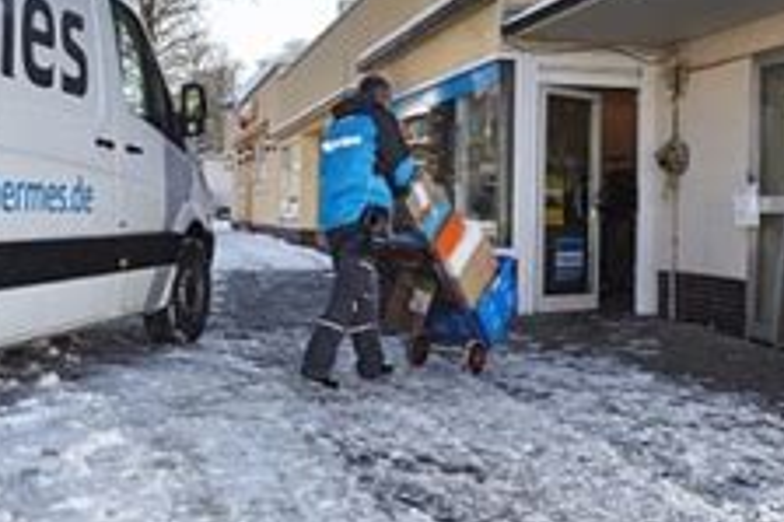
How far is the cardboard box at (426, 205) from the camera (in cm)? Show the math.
Edge pixels: (442, 184), (411, 226)
True size ≈ 30.0 cm
Size in pixels = √((442 - 411)² + (226 - 184)²) = 52 px
Focal length ≈ 1150 px
Depth = focal length · true size / size in pixels = 1150 · 30.0 / 52 = 663.5 cm
